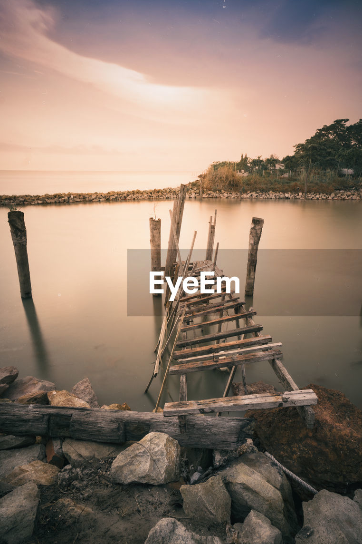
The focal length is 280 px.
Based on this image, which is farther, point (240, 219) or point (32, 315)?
point (240, 219)

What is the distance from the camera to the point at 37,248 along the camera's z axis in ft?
61.0

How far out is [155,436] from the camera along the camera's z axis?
334 cm

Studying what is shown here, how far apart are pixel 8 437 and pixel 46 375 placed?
9.89ft

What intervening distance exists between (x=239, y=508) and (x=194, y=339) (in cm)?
290

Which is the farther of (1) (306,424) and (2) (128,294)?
(2) (128,294)

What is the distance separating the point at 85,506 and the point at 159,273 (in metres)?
8.69

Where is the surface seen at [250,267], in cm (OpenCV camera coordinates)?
(261, -15, 1057)

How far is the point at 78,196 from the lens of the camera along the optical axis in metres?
39.4

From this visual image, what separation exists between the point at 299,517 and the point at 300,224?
26906 mm

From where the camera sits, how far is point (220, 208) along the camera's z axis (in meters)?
36.4

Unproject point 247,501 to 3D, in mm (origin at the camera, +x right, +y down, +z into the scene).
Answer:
(680, 2333, 2769)

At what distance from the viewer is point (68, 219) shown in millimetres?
28013

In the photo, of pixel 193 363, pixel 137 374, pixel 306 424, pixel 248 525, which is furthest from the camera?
pixel 137 374

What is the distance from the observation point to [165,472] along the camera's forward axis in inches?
118

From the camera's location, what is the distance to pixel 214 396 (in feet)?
18.9

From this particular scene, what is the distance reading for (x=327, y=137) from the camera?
5452 cm

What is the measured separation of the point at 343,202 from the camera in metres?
40.8

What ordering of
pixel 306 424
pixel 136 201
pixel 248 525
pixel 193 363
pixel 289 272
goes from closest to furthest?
pixel 248 525 → pixel 306 424 → pixel 193 363 → pixel 289 272 → pixel 136 201

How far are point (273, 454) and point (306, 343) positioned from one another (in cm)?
517

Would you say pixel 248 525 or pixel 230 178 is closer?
pixel 248 525

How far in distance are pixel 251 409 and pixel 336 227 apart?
26375mm

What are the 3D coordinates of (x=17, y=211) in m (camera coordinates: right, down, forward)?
(-5.01, -1.84, 8.90)
